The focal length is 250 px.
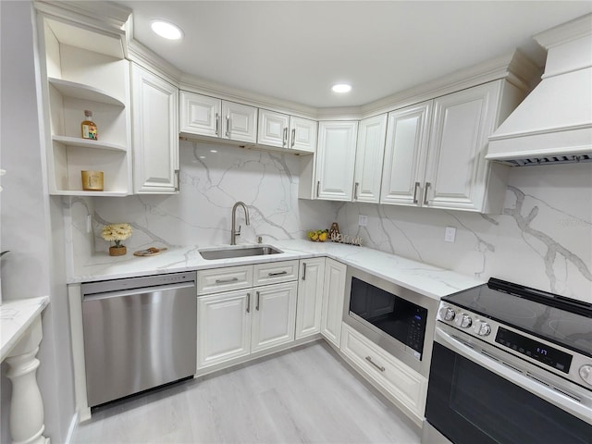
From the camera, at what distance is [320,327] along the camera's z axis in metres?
2.44

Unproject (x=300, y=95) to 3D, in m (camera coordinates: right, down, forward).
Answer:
(0.04, -1.09, 2.20)

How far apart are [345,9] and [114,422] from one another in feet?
8.62

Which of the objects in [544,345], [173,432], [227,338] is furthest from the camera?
[227,338]

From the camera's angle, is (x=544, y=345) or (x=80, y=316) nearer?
(x=544, y=345)

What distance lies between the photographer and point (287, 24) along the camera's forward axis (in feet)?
4.22

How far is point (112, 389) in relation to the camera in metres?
1.60

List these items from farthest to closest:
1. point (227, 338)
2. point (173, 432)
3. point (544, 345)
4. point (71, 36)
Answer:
point (227, 338), point (173, 432), point (71, 36), point (544, 345)

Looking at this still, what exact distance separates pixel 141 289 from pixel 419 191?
80.0 inches

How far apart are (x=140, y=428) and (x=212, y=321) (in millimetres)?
702

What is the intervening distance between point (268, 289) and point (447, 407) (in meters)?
1.35

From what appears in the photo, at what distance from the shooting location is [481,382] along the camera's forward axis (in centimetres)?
125

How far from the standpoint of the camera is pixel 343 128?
248cm

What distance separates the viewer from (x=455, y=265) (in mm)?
1976

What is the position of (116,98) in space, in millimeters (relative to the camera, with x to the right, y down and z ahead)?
(-1028, -705, 1453)

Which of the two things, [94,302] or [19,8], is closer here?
[19,8]

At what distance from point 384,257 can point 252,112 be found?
172cm

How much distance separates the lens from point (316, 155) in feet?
8.43

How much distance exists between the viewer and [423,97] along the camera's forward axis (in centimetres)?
189

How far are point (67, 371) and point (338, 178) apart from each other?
2.40 m

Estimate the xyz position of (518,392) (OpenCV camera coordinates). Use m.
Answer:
(0.97, 0.75, 1.11)

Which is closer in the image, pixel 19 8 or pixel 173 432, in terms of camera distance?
pixel 19 8

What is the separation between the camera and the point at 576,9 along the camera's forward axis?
1105mm
